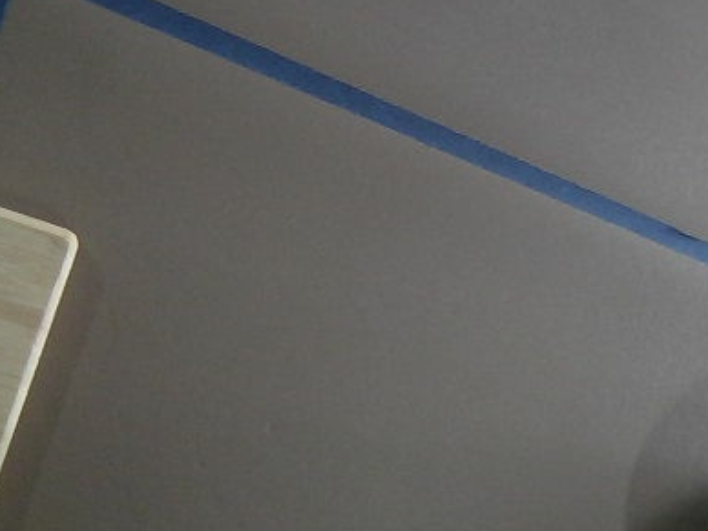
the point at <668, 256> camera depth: 38.6 centimeters
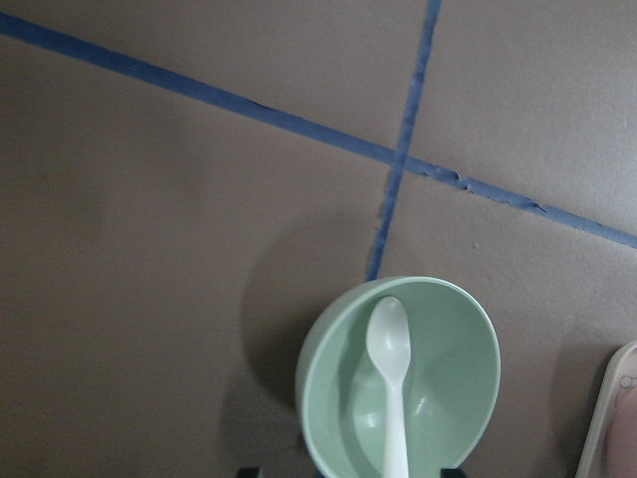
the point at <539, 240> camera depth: 36.3 centimeters
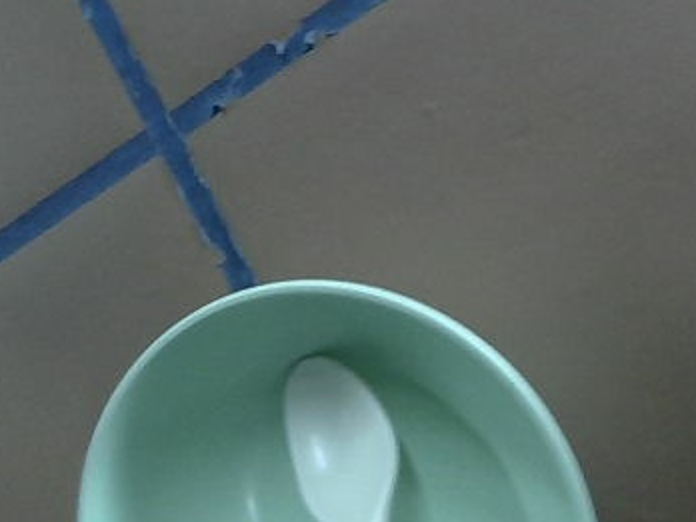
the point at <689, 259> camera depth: 23.8 centimeters
